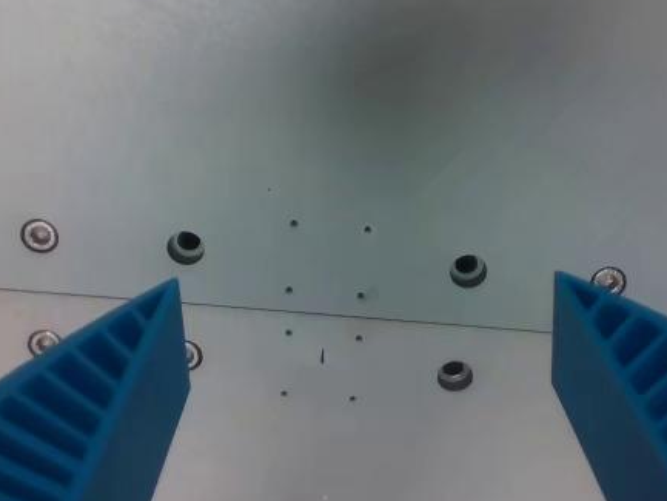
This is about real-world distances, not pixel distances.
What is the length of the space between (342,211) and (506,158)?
0.271 feet

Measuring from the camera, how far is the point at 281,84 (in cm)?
42.9

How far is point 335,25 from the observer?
1.369 feet

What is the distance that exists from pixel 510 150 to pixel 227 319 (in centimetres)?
16.7

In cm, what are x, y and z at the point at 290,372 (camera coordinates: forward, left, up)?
(49.5, 2.3, -6.4)

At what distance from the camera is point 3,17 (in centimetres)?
41.8

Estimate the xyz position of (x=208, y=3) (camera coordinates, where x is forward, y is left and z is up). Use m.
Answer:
(0.414, 0.055, 0.109)

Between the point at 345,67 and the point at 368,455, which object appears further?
the point at 368,455

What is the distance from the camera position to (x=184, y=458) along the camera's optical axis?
51.9 cm

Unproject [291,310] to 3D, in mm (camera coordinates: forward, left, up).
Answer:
(480, 21, -31)

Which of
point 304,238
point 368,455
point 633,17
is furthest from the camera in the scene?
point 368,455

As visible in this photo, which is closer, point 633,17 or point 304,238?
point 633,17

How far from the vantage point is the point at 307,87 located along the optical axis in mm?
429

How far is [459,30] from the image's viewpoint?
41.8 cm

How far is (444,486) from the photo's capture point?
0.527 meters

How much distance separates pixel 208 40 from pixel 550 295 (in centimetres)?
21.1

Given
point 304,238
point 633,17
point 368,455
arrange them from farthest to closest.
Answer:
point 368,455 > point 304,238 > point 633,17

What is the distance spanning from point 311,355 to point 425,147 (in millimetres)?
128

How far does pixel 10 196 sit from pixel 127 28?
10.3 cm

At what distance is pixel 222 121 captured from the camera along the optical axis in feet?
1.434

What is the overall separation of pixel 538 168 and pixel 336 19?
120mm

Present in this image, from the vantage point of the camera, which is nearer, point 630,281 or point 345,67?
point 345,67

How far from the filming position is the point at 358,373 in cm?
49.6
